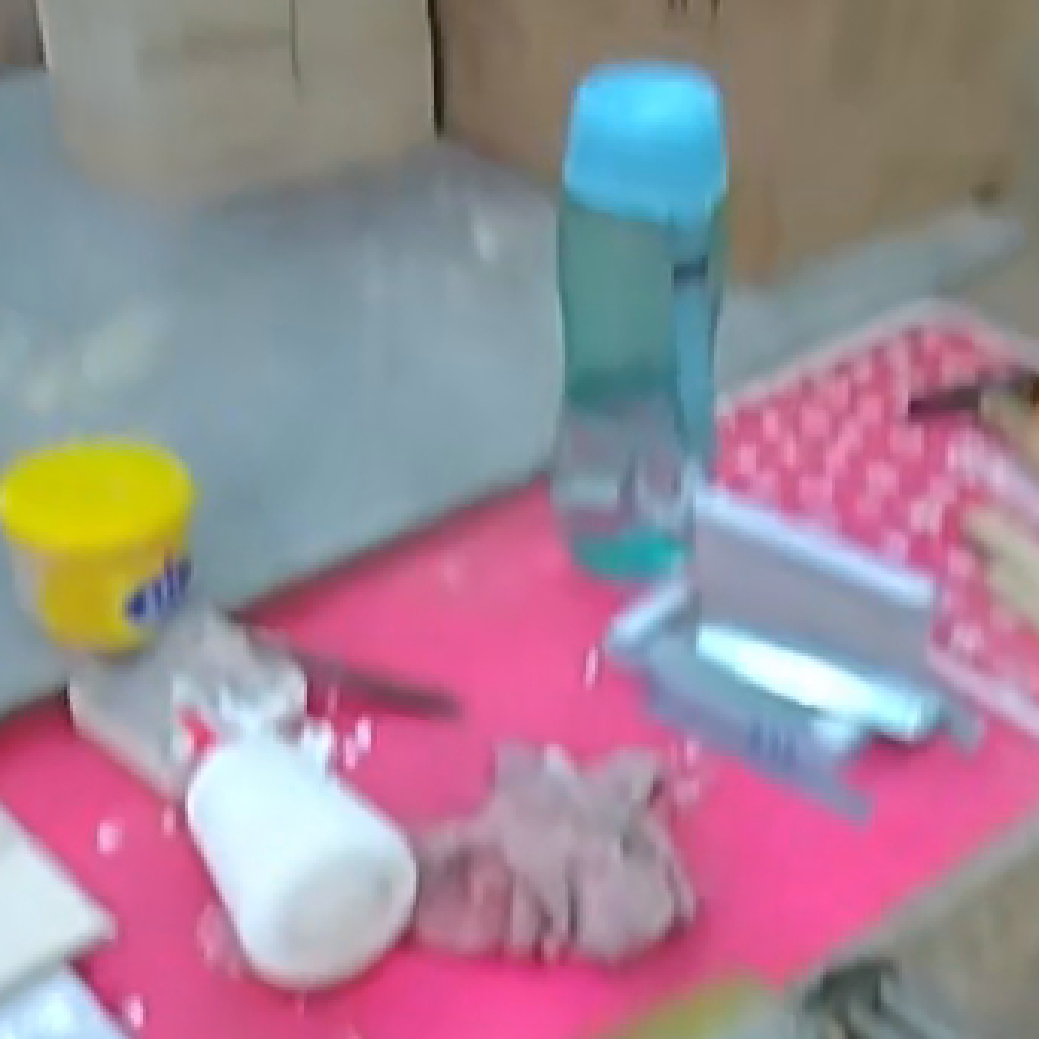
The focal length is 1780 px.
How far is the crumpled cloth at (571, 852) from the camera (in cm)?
68.9
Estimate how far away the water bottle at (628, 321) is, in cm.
79.1
